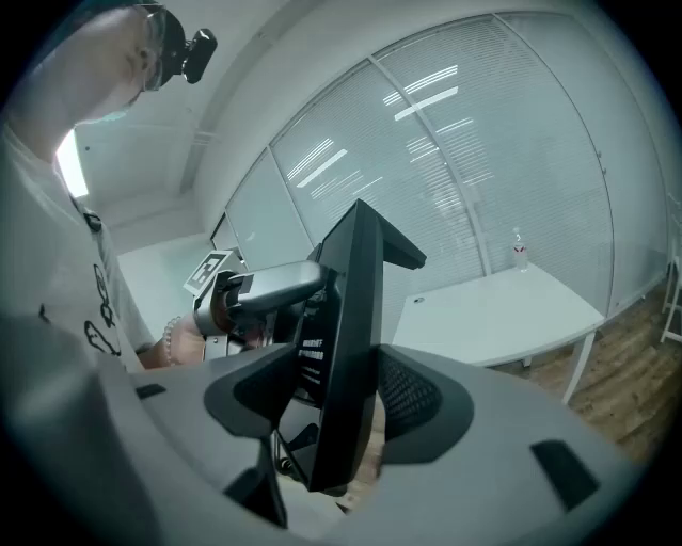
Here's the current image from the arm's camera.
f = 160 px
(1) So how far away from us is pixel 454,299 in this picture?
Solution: 76.5 cm
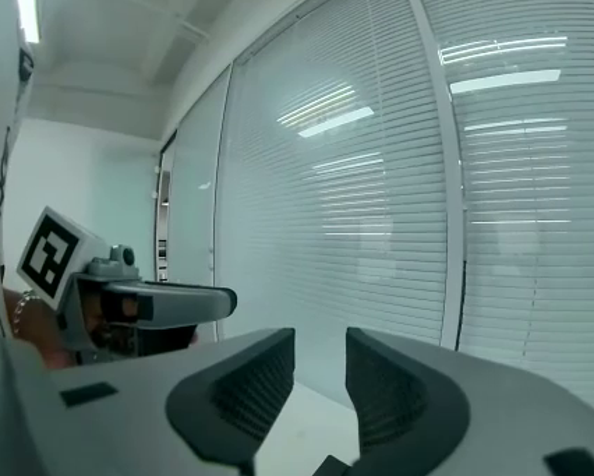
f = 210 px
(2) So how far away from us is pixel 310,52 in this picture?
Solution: 67.9 cm
